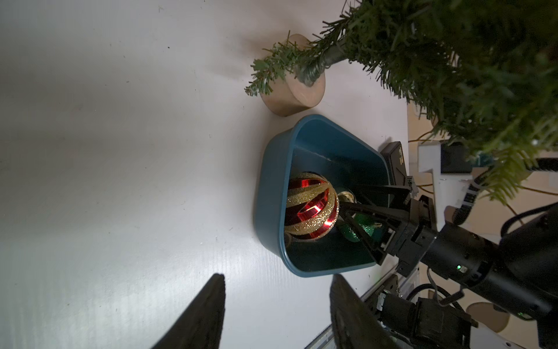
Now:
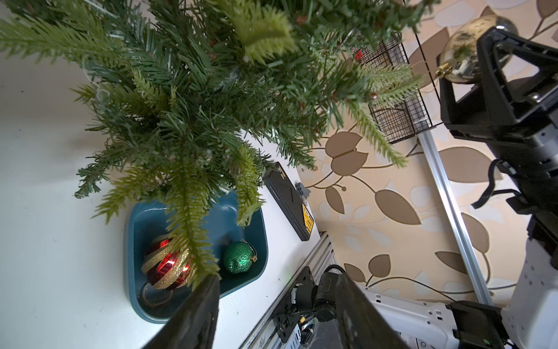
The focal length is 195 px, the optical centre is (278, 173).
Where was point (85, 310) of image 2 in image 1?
[219, 223]
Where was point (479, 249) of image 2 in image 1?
out of view
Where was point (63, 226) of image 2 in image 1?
[218, 125]
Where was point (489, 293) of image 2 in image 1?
out of view
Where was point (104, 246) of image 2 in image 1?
[244, 163]
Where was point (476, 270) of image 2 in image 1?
out of view
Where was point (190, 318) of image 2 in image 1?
on the gripper
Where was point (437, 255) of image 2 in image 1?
out of view
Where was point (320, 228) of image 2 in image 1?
hidden
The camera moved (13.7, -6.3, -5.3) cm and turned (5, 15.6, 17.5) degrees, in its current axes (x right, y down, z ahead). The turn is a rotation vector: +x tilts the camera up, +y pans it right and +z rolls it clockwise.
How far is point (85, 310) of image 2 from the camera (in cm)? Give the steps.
Same point in image 1: (219, 223)
Lens distortion: small, but non-square pixels can throw off triangulation
Estimated depth ≈ 23.3 cm
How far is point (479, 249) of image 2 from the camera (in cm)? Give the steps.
Same point in image 1: out of view, so can't triangulate
Estimated depth ≈ 55.3 cm
